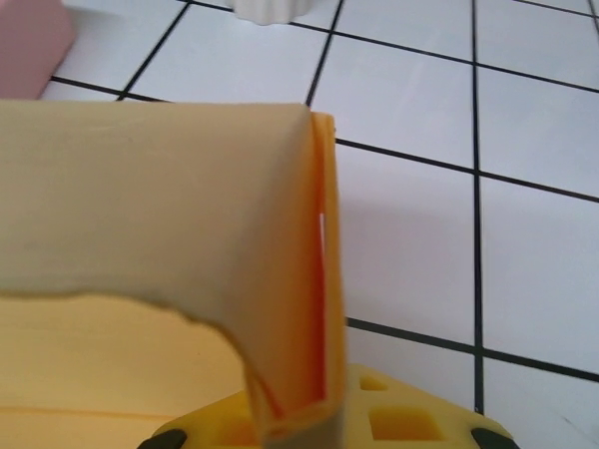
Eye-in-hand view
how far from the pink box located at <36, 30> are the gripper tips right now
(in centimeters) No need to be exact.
Approximately 23 cm
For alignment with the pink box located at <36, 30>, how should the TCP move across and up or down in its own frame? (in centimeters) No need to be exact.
15 cm to the left, 8 cm up
